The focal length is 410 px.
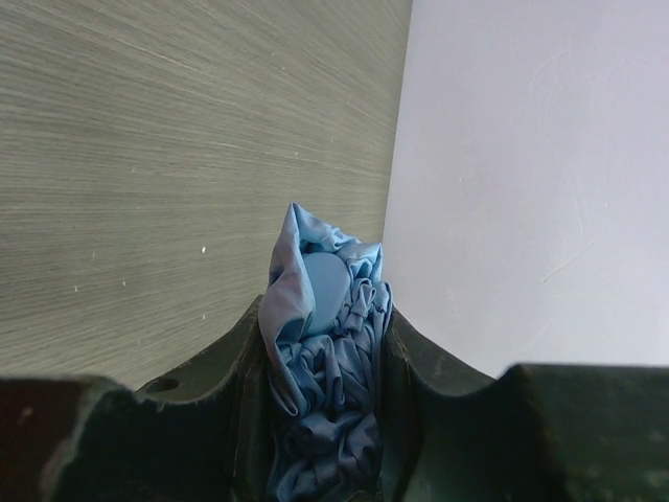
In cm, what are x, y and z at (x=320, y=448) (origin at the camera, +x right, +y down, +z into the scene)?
(-0.3, 4.3, 9.0)

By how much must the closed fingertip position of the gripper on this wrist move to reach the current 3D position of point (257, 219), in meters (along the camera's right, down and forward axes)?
(-0.076, -0.053, 0.270)

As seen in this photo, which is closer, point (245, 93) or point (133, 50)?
point (133, 50)

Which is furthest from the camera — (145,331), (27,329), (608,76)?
(608,76)

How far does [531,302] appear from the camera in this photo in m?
0.769

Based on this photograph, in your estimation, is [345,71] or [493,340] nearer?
[345,71]

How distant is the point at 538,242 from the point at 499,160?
0.167 metres

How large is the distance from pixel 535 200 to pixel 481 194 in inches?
3.76

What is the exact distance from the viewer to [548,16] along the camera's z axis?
706mm

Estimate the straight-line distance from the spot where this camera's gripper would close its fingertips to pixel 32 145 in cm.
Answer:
18.9

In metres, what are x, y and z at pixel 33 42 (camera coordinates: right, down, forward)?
(-0.157, -0.110, 0.211)

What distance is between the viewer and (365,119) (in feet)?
2.103

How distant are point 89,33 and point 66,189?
0.300ft

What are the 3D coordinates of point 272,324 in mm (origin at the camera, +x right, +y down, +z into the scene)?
(-16, 18, 102)

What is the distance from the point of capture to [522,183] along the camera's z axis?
2.460 ft

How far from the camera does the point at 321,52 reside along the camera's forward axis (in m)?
0.484

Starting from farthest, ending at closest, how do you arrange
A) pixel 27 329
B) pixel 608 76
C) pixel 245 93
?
pixel 608 76, pixel 245 93, pixel 27 329

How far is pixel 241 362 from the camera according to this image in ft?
0.278

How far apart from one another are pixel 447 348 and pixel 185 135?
2.268 ft

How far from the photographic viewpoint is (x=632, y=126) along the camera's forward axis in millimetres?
676

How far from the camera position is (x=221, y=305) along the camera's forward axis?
0.389 meters

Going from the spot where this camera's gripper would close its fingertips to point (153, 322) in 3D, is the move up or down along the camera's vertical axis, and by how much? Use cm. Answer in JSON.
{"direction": "down", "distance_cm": 3.5}

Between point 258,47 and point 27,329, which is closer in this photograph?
point 27,329

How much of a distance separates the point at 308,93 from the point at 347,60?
11.8 cm

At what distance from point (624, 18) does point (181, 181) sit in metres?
0.761

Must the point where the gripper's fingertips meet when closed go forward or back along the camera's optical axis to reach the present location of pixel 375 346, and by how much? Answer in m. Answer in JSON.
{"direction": "back", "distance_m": 0.042}

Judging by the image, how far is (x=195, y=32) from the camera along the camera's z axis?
12.07 inches
